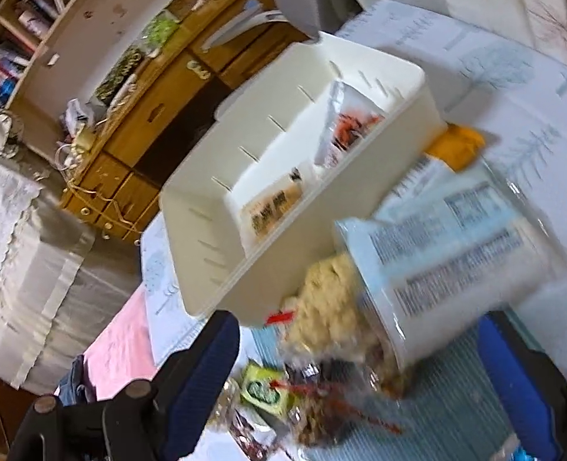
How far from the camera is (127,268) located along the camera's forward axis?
1582 millimetres

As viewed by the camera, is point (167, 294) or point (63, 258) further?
point (63, 258)

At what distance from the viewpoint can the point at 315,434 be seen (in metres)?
0.269

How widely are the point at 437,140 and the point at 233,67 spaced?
1049 mm

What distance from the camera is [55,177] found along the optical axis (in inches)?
57.38

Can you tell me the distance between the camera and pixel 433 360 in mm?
256

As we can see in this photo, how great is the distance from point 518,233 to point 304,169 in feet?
0.755

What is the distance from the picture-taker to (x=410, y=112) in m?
0.281

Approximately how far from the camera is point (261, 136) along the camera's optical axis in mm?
510

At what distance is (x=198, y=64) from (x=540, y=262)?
47.52 inches

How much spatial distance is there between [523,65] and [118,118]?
4.163 ft

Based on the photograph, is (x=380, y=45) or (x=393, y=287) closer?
(x=393, y=287)

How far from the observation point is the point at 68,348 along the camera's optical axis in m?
1.690

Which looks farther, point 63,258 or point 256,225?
point 63,258

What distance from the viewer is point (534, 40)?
28.0 centimetres

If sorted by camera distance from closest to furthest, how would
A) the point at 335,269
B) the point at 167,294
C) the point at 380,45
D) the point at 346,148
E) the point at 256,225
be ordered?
the point at 335,269, the point at 346,148, the point at 256,225, the point at 380,45, the point at 167,294

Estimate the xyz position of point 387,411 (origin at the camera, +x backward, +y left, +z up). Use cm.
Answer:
(-26.0, -7.9, -14.9)

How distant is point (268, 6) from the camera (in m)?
1.028

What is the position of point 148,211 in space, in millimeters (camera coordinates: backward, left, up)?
(-1481, 586, 78)

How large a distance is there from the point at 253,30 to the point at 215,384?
124.1 centimetres

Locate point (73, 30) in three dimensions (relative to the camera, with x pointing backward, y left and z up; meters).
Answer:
(-1.315, 1.057, 0.903)

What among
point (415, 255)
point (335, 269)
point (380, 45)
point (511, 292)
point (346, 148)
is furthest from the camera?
point (380, 45)

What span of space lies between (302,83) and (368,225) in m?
0.289
